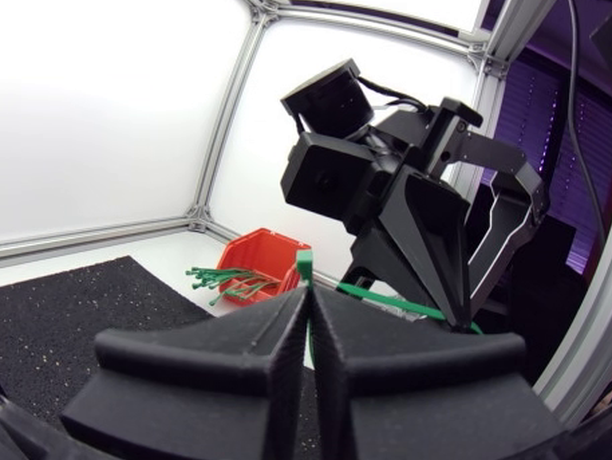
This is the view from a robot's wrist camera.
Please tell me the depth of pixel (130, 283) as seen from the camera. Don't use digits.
Fifty-three centimetres.

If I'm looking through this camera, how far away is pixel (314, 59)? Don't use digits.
Eighty centimetres.

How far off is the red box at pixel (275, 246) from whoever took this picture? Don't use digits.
Seventy-seven centimetres.

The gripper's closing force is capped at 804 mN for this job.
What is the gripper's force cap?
The gripper's closing force is capped at 804 mN.

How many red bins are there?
One red bin.

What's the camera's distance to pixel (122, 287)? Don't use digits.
Fifty centimetres.

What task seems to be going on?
Robot grippers seem to be handling a green cable tie.

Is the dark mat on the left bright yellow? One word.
No

